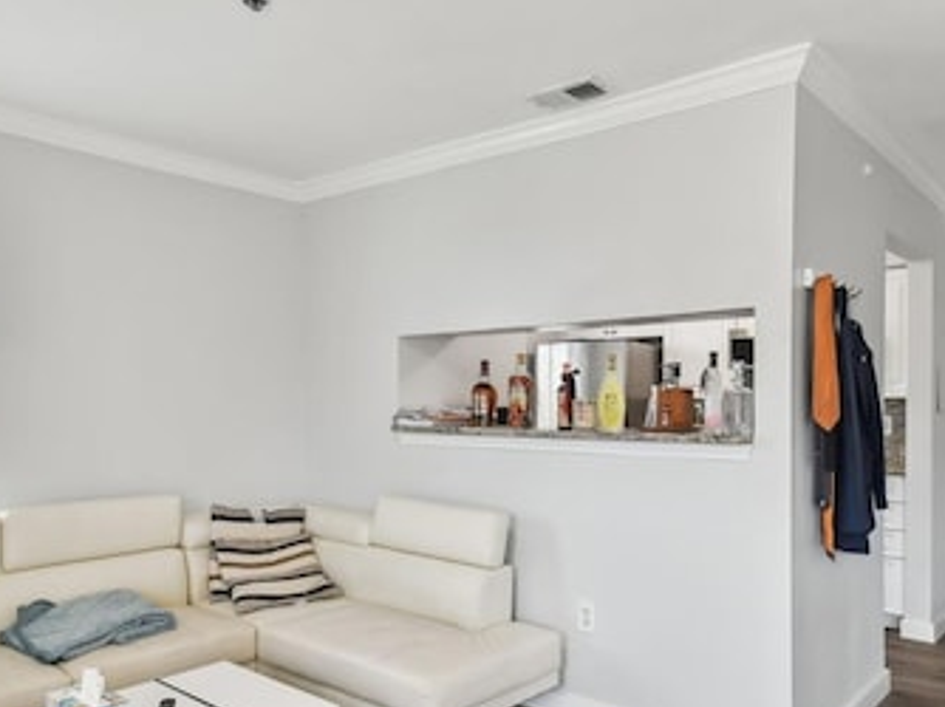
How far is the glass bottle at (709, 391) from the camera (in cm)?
319.7
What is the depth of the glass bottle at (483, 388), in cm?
403.9
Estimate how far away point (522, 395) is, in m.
3.80
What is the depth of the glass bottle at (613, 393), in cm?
337.7
